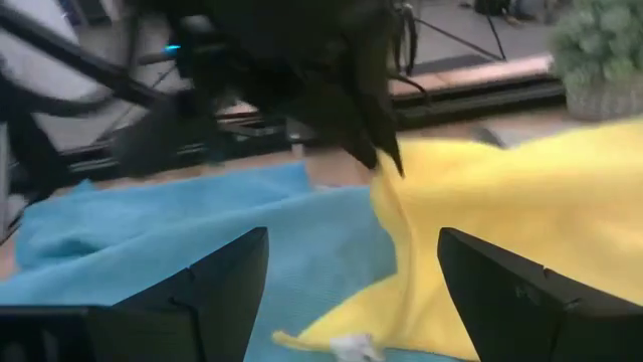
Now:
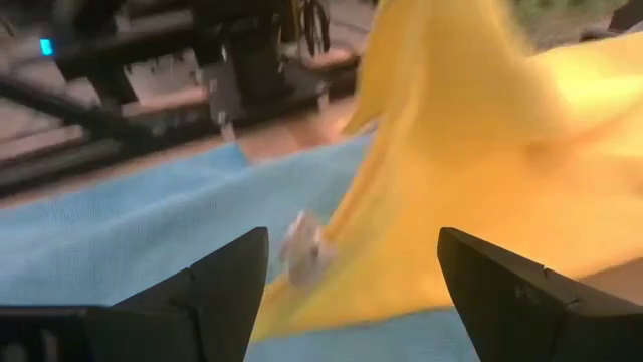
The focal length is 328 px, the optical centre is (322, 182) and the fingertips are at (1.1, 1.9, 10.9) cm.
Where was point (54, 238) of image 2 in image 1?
[149, 223]
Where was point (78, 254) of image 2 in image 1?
[167, 245]
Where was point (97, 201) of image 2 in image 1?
[184, 196]
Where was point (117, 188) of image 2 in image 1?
[199, 186]
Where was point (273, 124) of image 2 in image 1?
[340, 148]
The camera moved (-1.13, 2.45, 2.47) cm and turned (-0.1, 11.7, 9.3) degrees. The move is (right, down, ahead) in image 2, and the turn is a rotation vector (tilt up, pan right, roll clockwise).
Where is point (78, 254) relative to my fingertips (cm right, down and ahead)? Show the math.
Same point in image 1: (167, 245)
Lens distortion: small
Without the rotation = (167, 245) rotated by (0.1, -11.7, -9.3) degrees = (90, 286)
Shift in y = 286 - 254 = 32 px
Pixels from centre = 286 - 182 = 104 px
Depth = (focal length * move down - pixels from centre * move ahead) / shift = (328 * 2.45 - 104 * 2.47) / 32 = (803.6 - 256.88) / 32 = 546.72 / 32 = 17.1 cm
Right of the camera: about -12.9 cm
Down from the camera: about 3.8 cm
Offset = (right, down, depth) - fingertips = (-12.9, 3.8, 17.1) - (1.1, 1.9, 10.9) = (-14.0, 1.9, 6.2) cm
Between the fingers? no
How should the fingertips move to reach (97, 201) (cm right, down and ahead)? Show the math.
Same point in image 1: (184, 196)
Lens distortion: small
Without the rotation = (184, 196) rotated by (0.1, -11.7, -9.3) degrees = (102, 228)
Shift in y = 228 - 201 = 27 px
Pixels from centre = 228 - 182 = 46 px
Depth = (focal length * move down - pixels from centre * move ahead) / shift = (328 * 2.45 - 46 * 2.47) / 27 = (803.6 - 113.62) / 27 = 689.98 / 27 = 25.6 cm
Right of the camera: about -17.8 cm
Down from the camera: about 1.5 cm
Offset = (right, down, depth) - fingertips = (-17.8, 1.5, 25.6) - (1.1, 1.9, 10.9) = (-18.9, -0.4, 14.7) cm
Between the fingers? no
